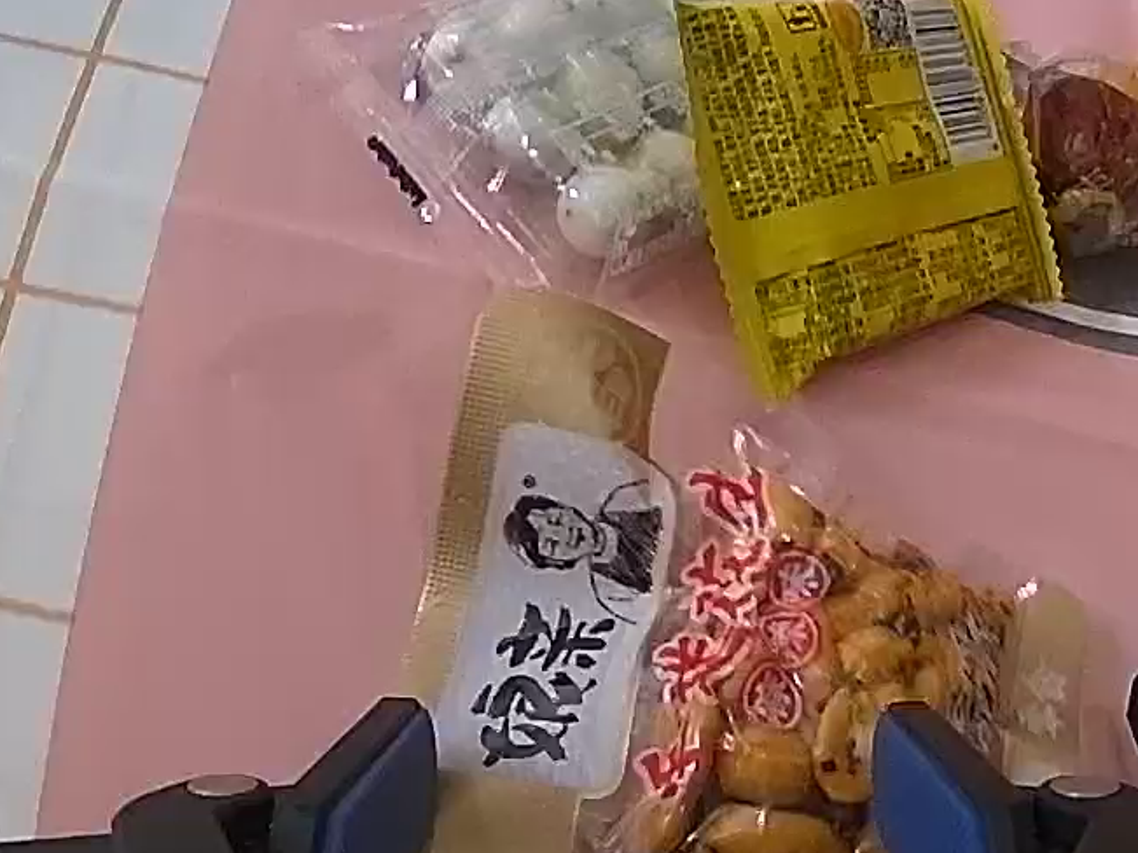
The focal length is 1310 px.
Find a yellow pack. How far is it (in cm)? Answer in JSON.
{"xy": [869, 182], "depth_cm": 22.4}
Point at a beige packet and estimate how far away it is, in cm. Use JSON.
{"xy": [548, 561], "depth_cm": 17.8}
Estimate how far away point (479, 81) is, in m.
0.209
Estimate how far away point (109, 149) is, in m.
0.195
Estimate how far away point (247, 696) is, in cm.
16.6
